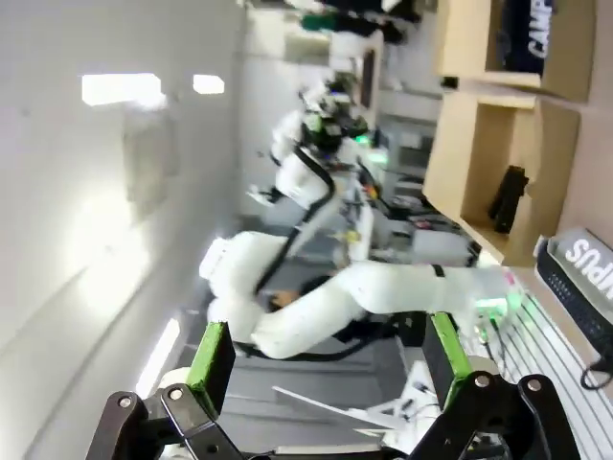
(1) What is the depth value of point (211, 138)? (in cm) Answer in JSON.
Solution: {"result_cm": 444.1}
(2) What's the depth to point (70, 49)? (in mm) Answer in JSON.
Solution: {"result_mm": 1463}
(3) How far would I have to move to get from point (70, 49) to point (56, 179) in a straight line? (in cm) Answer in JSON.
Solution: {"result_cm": 76.1}
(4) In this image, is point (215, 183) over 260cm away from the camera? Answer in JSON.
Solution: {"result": true}
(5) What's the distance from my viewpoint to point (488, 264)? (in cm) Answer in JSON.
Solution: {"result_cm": 83.2}
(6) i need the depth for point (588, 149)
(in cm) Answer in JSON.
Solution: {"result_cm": 35.0}
